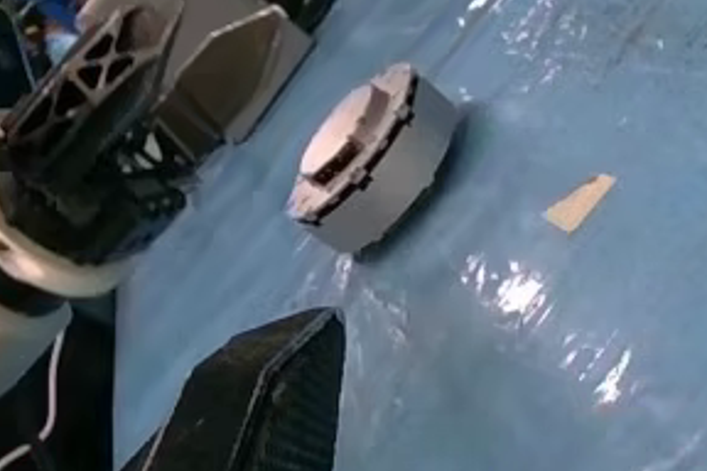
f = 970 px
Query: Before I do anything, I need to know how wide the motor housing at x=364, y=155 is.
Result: 8.7 cm
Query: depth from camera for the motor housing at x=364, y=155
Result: 42.6 cm
